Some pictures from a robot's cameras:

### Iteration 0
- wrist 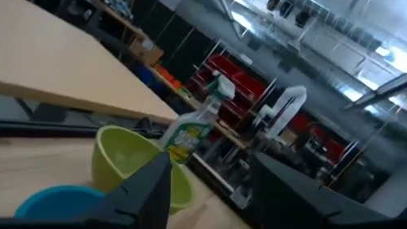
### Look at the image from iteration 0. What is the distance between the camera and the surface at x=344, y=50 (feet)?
Estimated at 13 ft.

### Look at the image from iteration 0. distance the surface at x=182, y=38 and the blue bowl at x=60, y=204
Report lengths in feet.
Estimated: 16 ft.


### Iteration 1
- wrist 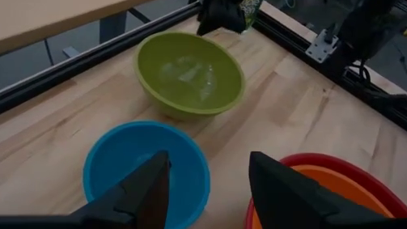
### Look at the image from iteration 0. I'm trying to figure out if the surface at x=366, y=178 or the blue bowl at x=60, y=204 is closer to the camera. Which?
It's the blue bowl at x=60, y=204.

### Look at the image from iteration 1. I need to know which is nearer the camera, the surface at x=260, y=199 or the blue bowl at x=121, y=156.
The surface at x=260, y=199 is closer.

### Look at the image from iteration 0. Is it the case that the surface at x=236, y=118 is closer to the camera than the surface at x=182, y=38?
yep

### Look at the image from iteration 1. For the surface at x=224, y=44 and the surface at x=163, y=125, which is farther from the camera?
I'd go with the surface at x=224, y=44.

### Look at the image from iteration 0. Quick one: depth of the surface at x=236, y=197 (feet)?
Roughly 3 ft from the viewpoint.

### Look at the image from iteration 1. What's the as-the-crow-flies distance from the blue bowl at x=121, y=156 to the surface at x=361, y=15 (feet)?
The distance is about 2 ft.

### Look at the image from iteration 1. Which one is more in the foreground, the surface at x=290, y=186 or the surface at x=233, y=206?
Going with the surface at x=290, y=186.

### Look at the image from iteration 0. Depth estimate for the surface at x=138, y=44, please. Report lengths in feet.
Roughly 10 ft from the viewpoint.

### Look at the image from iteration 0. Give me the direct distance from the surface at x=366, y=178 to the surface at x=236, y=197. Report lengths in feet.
Best guess: 14 ft.

